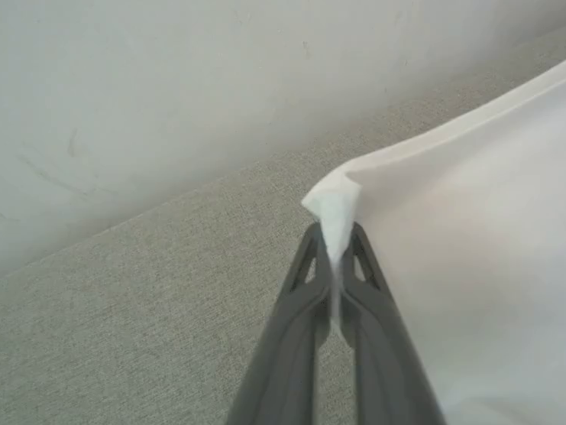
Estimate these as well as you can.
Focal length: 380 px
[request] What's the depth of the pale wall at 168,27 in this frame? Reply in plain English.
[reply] That's 310 millimeters.
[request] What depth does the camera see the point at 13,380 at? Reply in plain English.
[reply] Roughly 237 millimeters.
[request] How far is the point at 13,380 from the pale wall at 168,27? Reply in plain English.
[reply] Straight line: 259 millimeters.
